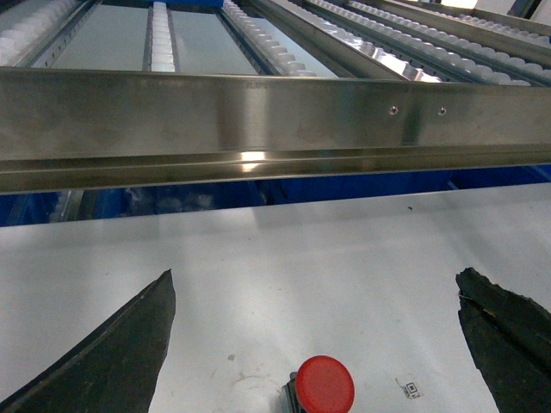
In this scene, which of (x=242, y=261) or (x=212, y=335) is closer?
(x=212, y=335)

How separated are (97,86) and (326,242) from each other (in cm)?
26.7

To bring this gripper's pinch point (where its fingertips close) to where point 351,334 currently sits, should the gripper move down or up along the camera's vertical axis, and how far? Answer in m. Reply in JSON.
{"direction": "down", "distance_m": 0.088}

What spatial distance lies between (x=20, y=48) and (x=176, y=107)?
0.788 ft

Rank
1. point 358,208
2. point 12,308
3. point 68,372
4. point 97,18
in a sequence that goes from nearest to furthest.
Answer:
point 68,372 < point 12,308 < point 358,208 < point 97,18

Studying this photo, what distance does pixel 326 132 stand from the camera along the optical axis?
320mm

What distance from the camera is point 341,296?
35.3 centimetres

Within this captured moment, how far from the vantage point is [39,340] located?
27.7 cm

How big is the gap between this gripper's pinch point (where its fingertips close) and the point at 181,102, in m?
0.22

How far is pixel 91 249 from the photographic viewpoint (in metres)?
0.34

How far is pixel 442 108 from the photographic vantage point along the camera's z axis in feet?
1.14

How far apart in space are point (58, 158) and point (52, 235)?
106mm

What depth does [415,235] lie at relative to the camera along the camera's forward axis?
433 millimetres

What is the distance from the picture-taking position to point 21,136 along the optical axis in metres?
0.25

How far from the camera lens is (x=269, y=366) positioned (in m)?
0.29

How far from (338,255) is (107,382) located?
1.094 feet

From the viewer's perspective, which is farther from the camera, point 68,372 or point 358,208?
point 358,208

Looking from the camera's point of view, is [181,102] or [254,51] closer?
[181,102]

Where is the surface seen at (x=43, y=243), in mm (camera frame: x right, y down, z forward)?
(-237, 26, 338)

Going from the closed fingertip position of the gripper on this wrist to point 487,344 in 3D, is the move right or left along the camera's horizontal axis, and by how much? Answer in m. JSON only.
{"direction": "right", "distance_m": 0.042}

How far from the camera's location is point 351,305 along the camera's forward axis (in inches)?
13.66

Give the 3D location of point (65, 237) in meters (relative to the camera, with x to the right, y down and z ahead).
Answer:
(-0.220, 0.021, 0.346)

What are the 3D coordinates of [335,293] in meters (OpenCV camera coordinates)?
(0.050, 0.079, 0.354)

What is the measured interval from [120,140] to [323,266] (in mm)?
228

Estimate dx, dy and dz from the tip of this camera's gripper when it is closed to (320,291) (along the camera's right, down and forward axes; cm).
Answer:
(2.6, 5.3, 25.3)

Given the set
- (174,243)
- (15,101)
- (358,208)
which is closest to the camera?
(15,101)

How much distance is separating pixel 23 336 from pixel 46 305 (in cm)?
2.9
